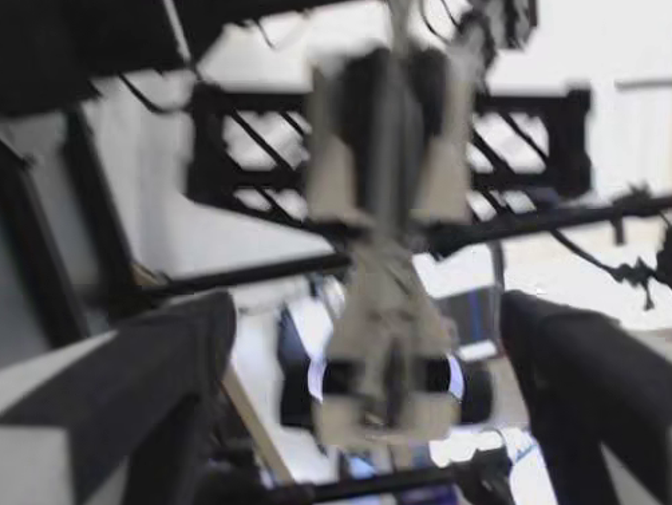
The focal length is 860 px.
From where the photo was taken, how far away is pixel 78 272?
0.824 metres

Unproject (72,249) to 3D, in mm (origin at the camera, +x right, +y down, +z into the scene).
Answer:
(-247, -2, 823)

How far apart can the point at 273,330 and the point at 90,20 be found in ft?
3.277

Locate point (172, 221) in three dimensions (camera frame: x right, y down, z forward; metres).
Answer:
(-0.212, -0.040, 1.128)

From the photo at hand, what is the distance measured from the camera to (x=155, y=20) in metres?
0.655

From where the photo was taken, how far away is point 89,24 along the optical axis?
663 millimetres

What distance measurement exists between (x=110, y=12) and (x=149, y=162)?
438mm

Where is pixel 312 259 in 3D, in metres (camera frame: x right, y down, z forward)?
(-0.025, 0.007, 0.919)

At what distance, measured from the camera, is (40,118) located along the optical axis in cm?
73.8

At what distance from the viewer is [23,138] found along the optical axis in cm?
70.4

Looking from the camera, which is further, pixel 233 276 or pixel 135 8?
pixel 233 276

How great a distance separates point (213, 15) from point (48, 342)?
0.308 meters

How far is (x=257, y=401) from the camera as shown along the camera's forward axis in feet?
4.491

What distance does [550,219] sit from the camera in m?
0.919

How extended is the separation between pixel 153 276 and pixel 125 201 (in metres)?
0.096

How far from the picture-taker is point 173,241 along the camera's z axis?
1.117 metres

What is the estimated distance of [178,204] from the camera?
1.165 meters

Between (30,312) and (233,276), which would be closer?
(30,312)

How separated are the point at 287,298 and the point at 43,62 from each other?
112.8 cm

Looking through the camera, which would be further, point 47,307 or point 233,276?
point 233,276

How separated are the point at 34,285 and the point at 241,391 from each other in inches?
23.31
